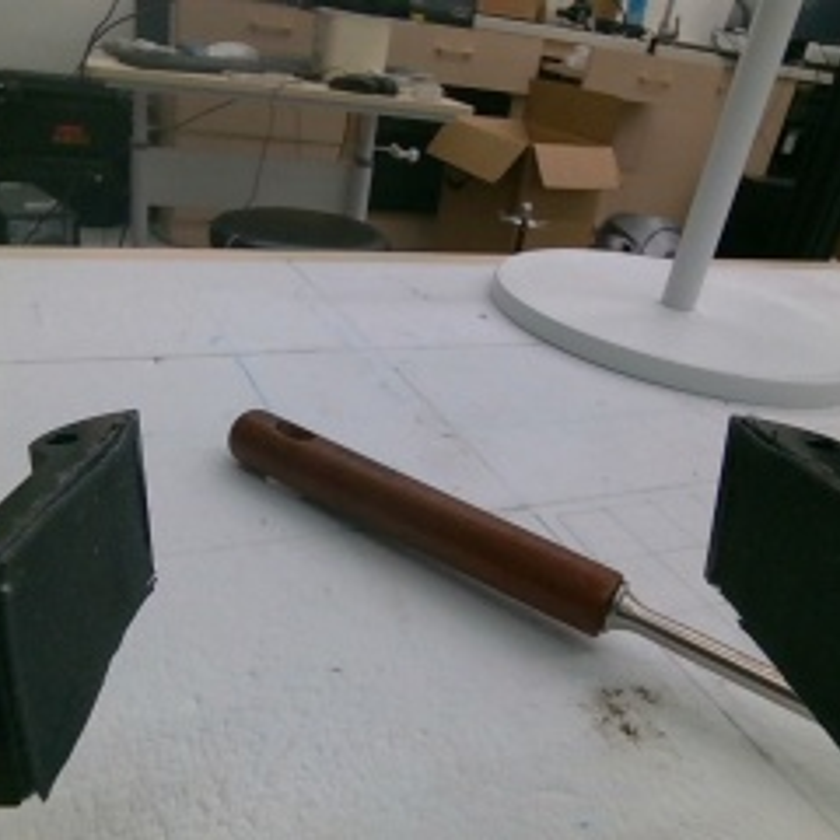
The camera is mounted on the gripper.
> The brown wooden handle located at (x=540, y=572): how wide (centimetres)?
Just about 1.6cm.
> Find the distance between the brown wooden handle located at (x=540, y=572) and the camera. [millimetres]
The brown wooden handle located at (x=540, y=572) sits about 191mm away.
